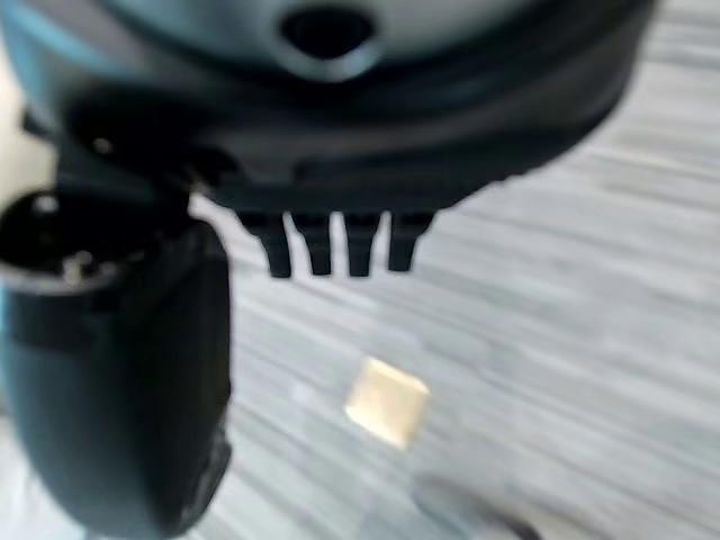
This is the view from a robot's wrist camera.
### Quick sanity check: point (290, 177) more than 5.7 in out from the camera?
no

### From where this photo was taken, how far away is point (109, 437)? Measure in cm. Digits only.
6.7

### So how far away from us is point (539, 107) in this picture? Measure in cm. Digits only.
5.7

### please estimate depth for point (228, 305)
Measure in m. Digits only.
0.090

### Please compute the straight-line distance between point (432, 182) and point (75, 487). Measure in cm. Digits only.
9.8

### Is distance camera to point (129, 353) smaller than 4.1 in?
yes

